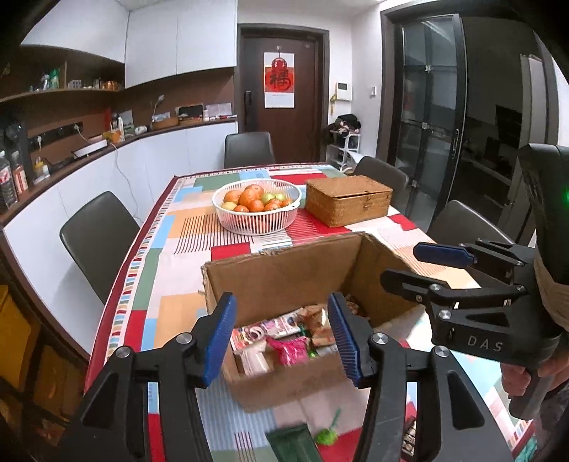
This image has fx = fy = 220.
A straight line from the shut woven box at (349, 199) to the patchwork tablecloth at (171, 270) would be 48.4 cm long.
Measured from the camera, the closer of the shut woven box at (349, 199) and the open cardboard box at (285, 274) is the open cardboard box.
Pixel (374, 260) lies at a distance from the open cardboard box at (285, 274) of about 13.1 cm.
The scene depth at the patchwork tablecloth at (171, 270) is 44.8 cm.
The depth of pixel (288, 154) is 242.6 cm.
Measured from the camera, pixel (374, 260) is 29.6 cm away.
The camera is separated from pixel (265, 127) by 217.5 cm.
